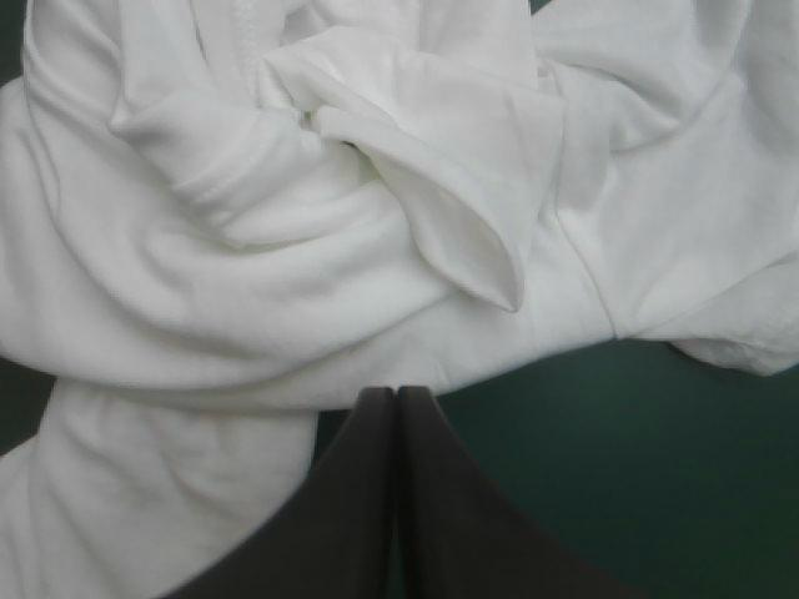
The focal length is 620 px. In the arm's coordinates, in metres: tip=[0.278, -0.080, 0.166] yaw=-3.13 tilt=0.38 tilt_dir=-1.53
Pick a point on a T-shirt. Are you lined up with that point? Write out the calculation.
T-shirt: pixel (312, 250)
Spot straight below the gripper: (403, 372)
Error right in the image ≈ -0.023 m
Error up in the image ≈ 0.038 m
Image right, in the arm's axes = (cos(yaw), sin(yaw)) = (cos(-3.13), sin(-3.13)) = (-1.000, -0.012)
Image up, in the arm's axes = (-sin(yaw), cos(yaw)) = (0.012, -1.000)
Move = error right · image right + error up · image up = -0.023 · (-1.000, -0.012) + 0.038 · (0.012, -1.000) = (0.023, -0.038) m
New position = tip + move = (0.278, -0.080) + (0.023, -0.038) = (0.301, -0.118) m
Distance to move = √(0.023² + (-0.038)²) = 0.044 m
Lined up (within 0.02 m)? 0.044 ≥ 0.02, so no
